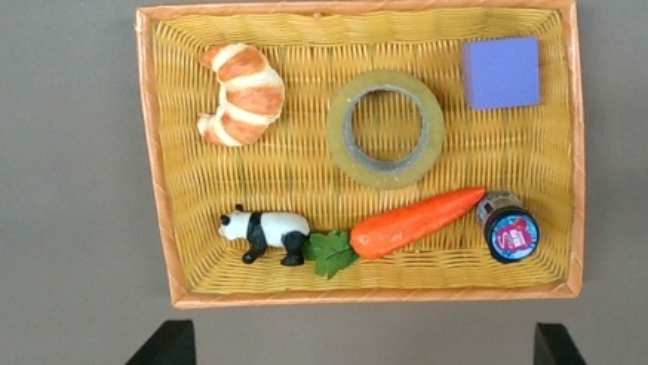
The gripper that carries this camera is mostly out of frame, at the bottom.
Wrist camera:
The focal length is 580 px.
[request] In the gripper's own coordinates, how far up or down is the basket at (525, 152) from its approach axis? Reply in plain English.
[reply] Go 1.3 cm up.
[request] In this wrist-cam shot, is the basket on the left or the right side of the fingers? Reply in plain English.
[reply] Pretty sure it's right.
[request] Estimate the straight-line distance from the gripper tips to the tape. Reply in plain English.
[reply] Around 38.5 cm to the tape.
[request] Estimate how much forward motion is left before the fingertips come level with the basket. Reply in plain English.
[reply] Around 42.4 cm to go.
